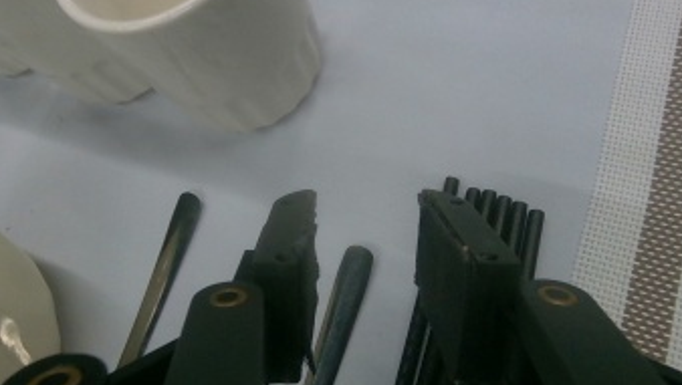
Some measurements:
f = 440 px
### Depth of the spot at pixel (73, 202) from the viewer? Tell me briefly.
Somewhere near 17.6 cm.

### How far is the spot at pixel (73, 202) away from the spot at pixel (567, 123)? Tell me briefly.
Estimated: 18.7 cm.

### Compute the depth of the spot at pixel (271, 146) in camera coordinates. Answer in a sentence.
It's 16.3 cm away.

